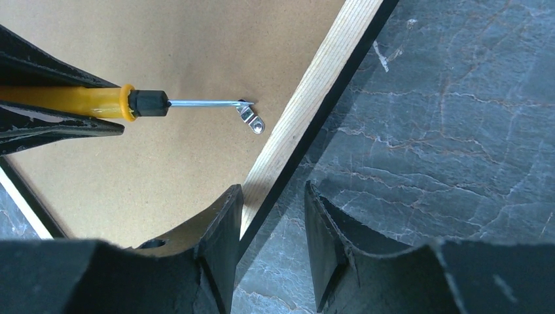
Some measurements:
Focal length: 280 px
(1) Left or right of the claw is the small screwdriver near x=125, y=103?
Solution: Left for the small screwdriver near x=125, y=103.
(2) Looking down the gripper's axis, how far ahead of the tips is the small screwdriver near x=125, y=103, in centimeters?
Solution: Approximately 2.8 centimeters.
